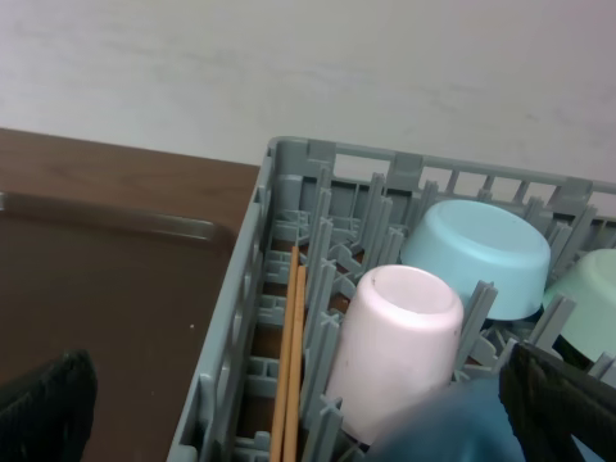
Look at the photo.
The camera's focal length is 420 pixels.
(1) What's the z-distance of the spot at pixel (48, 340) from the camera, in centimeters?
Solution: Close to 29.2 centimeters.
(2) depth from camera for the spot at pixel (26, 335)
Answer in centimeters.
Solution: I'd estimate 29.3 centimeters.
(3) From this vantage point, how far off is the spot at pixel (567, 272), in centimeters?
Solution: Somewhere near 32.8 centimeters.
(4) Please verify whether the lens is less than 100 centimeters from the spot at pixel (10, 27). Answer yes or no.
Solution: Yes.
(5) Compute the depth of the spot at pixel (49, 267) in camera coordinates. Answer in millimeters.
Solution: 358 millimeters, roughly.
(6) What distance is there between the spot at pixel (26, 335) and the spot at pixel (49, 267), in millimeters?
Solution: It's about 83 millimeters.
